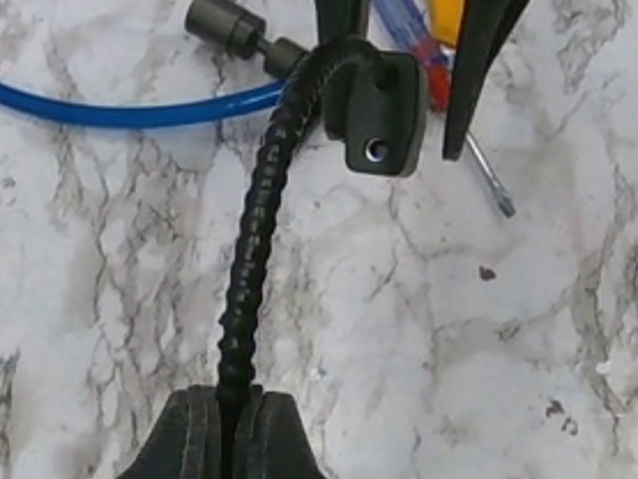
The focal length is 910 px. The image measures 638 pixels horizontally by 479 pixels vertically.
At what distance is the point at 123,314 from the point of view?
1.601 feet

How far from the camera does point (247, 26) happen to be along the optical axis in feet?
1.706

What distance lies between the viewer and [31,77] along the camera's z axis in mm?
549

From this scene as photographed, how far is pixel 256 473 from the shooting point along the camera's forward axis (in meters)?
0.104

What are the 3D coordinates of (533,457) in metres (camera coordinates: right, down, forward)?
(0.107, 0.109, 0.451)

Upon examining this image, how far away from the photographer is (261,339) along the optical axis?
0.480 meters

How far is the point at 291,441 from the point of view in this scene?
0.383 ft

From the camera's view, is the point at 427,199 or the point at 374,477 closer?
the point at 374,477

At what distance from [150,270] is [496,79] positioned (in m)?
0.227

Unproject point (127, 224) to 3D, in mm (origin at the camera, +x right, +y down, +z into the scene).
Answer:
(-108, -8, 508)

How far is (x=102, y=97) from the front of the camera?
0.541 meters

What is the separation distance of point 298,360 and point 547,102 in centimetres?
20.7

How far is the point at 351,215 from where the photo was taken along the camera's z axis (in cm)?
50.5

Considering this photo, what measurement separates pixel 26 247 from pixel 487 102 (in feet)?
0.905

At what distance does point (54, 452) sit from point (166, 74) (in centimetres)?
23.1

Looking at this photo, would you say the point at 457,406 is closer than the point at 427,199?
Yes

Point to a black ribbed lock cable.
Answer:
(261, 256)
